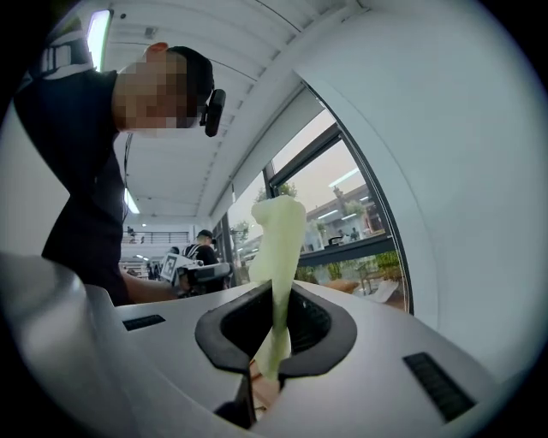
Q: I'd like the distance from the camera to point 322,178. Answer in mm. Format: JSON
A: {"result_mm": 927}
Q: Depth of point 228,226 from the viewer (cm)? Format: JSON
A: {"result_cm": 237.4}
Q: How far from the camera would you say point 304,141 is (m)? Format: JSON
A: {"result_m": 1.015}
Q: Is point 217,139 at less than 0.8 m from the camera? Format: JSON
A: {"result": false}
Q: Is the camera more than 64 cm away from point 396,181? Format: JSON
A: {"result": false}
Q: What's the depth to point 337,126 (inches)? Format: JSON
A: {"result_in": 29.7}
